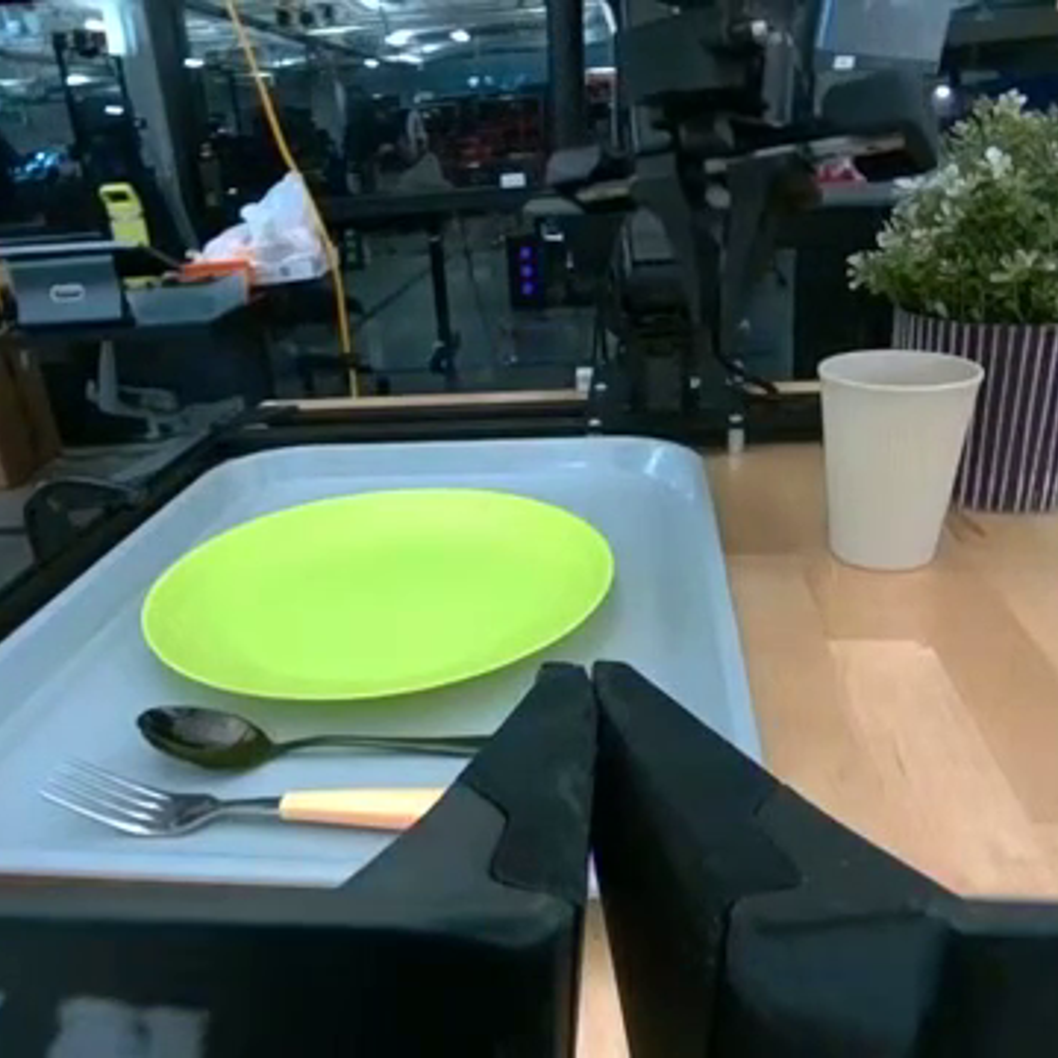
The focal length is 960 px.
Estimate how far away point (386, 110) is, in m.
3.173
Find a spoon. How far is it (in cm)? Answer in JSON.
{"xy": [207, 736], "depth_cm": 39.1}
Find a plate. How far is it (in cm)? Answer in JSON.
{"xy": [377, 592], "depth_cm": 53.7}
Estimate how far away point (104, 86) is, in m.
3.352
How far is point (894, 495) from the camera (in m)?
0.507
